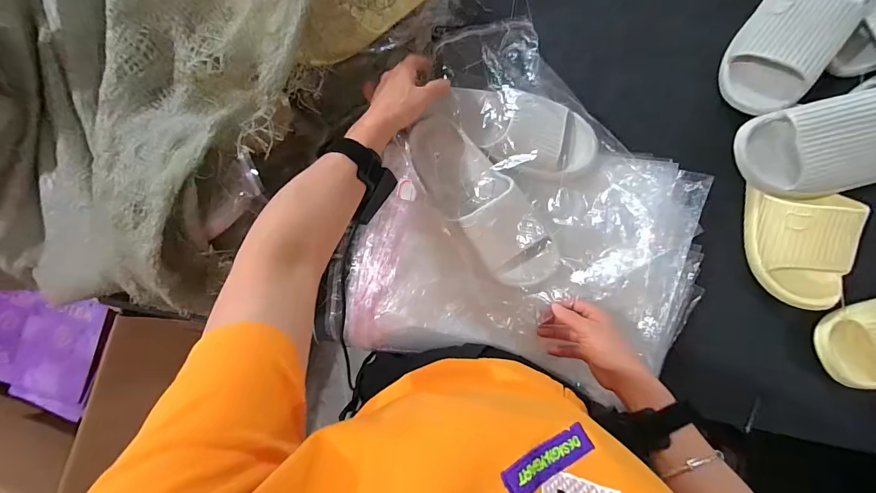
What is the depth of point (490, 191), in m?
0.45
